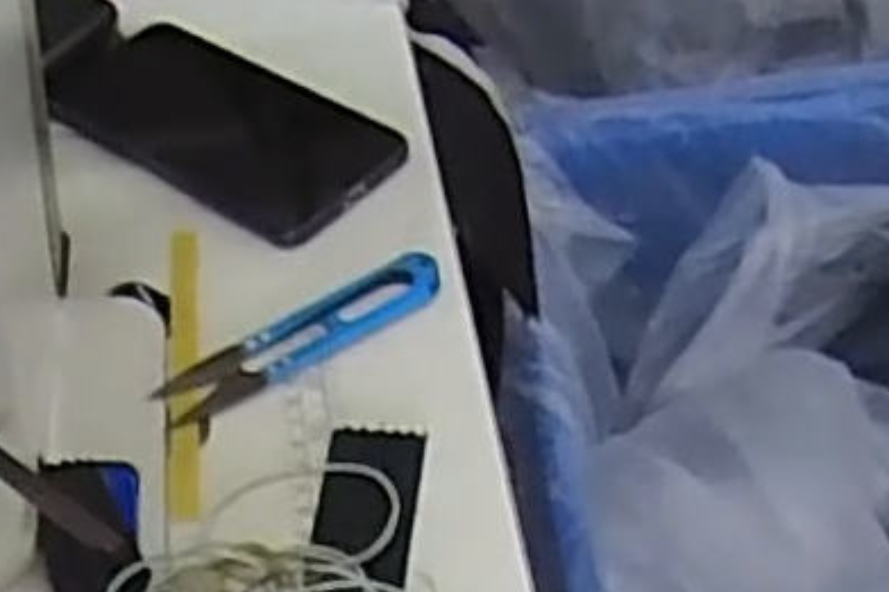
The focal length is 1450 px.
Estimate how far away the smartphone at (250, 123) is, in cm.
66.0
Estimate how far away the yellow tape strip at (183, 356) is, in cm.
54.9
